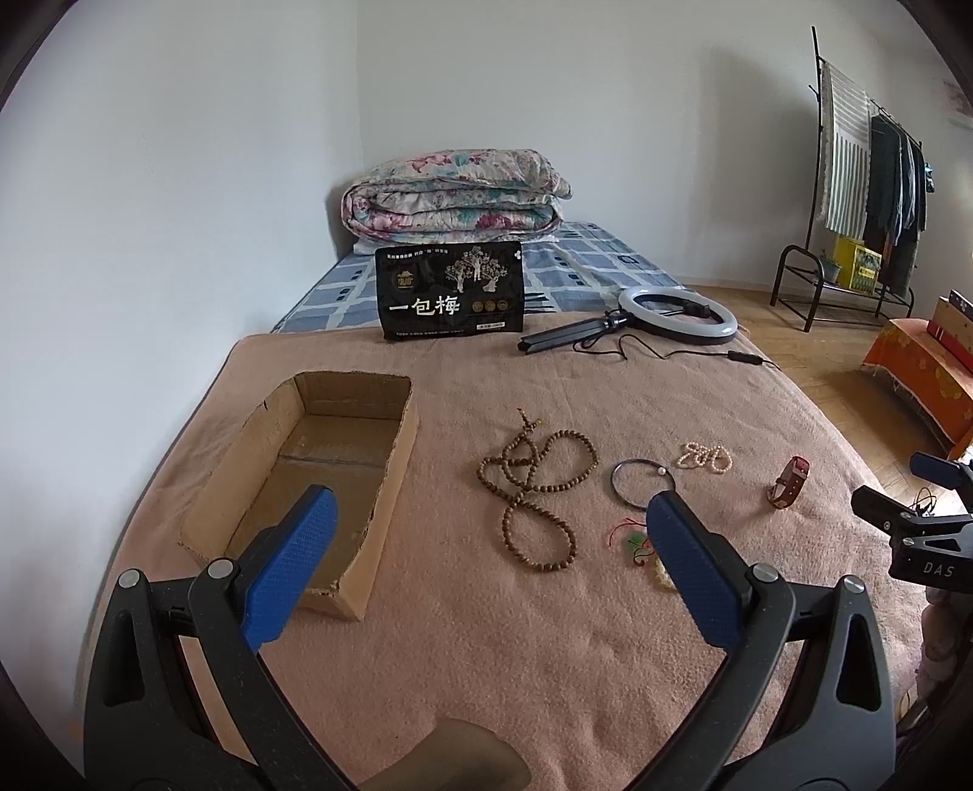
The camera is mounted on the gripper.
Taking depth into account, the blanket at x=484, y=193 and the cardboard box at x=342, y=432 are 0.956 m apart.
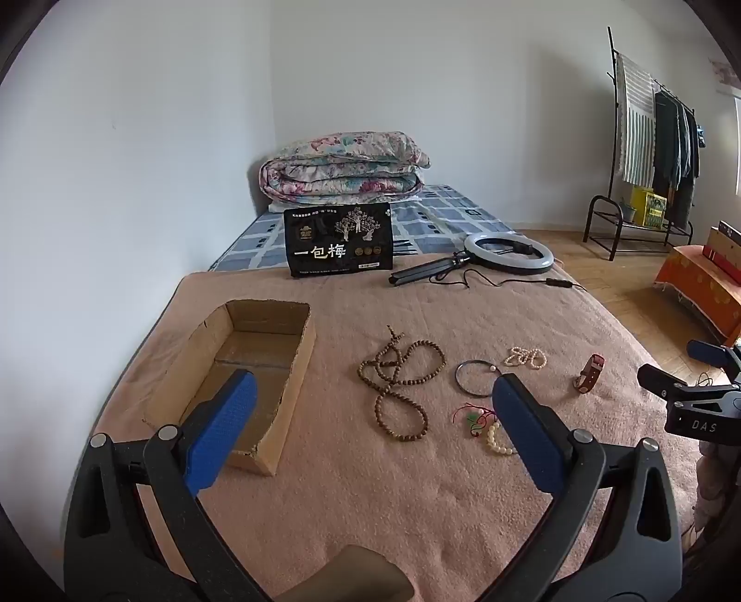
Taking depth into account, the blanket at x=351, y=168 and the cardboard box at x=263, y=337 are 0.928 m apart.
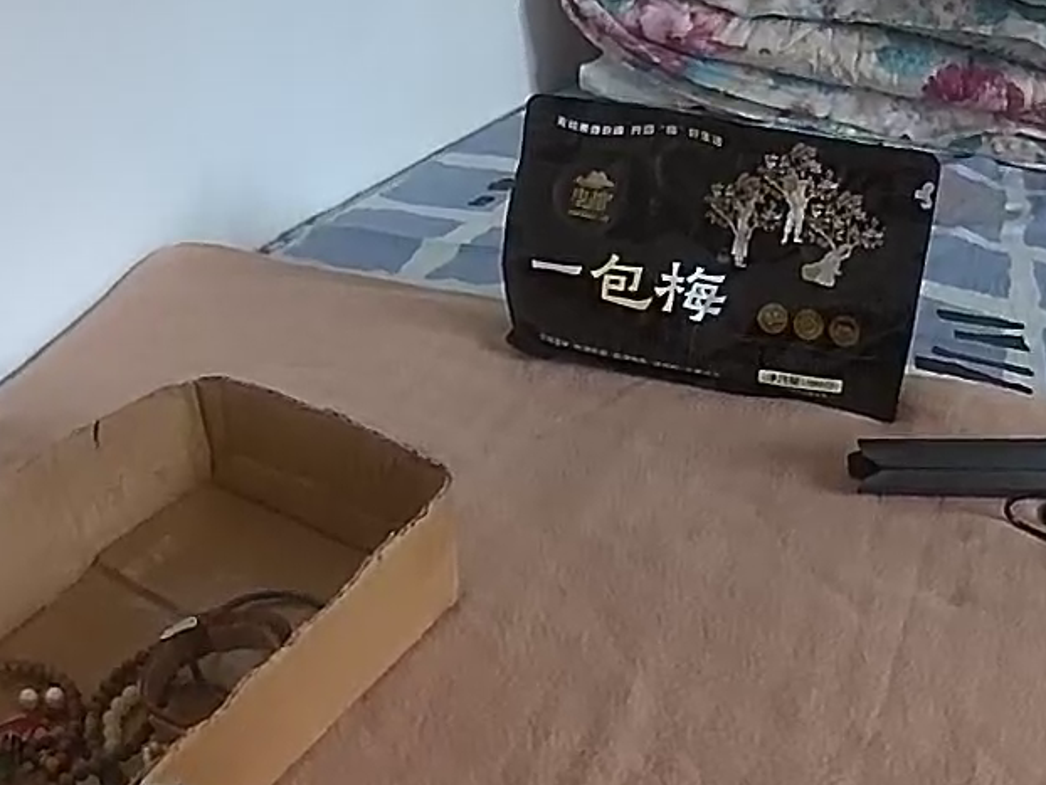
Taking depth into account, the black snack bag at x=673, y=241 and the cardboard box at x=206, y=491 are 0.285 m apart.
